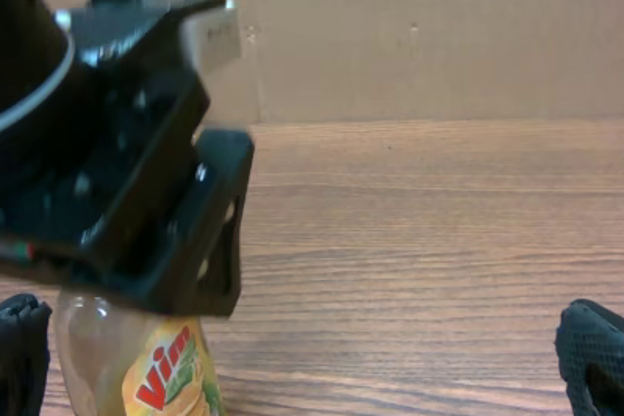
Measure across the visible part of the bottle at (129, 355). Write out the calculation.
True span ≈ 6.0 cm
Edges: (60, 355), (208, 355)
Span in the image = 208 - 60 = 148 px
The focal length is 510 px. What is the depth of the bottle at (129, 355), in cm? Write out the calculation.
Distance from the camera = focal length * true span / span in the image = 510 * 6.0 / 148 = 20.7 cm
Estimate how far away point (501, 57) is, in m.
0.580
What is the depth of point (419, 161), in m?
0.532
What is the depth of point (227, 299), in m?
0.192
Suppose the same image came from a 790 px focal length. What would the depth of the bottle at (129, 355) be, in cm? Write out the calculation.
Distance from the camera = focal length * true span / span in the image = 790 * 6.0 / 148 = 32.0 cm
